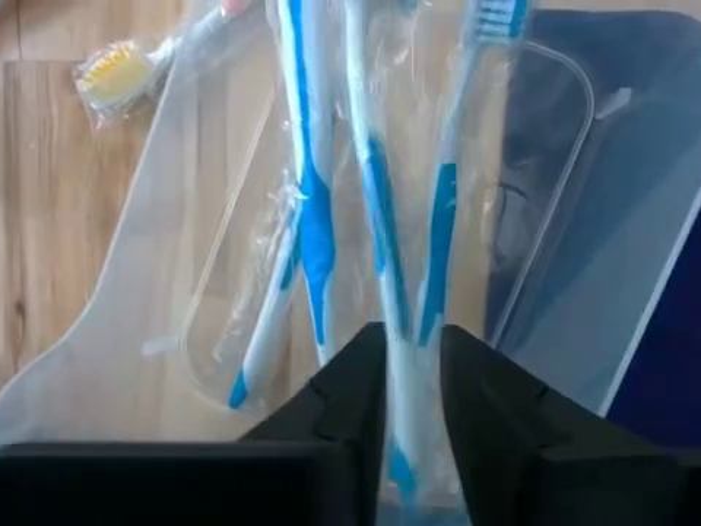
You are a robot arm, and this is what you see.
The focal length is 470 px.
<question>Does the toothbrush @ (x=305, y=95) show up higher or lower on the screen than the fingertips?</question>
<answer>higher</answer>
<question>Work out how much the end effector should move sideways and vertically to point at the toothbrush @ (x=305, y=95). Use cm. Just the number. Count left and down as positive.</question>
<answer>(+3.3, -5.5)</answer>
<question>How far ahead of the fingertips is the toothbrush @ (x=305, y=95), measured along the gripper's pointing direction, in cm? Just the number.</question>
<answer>9.0</answer>
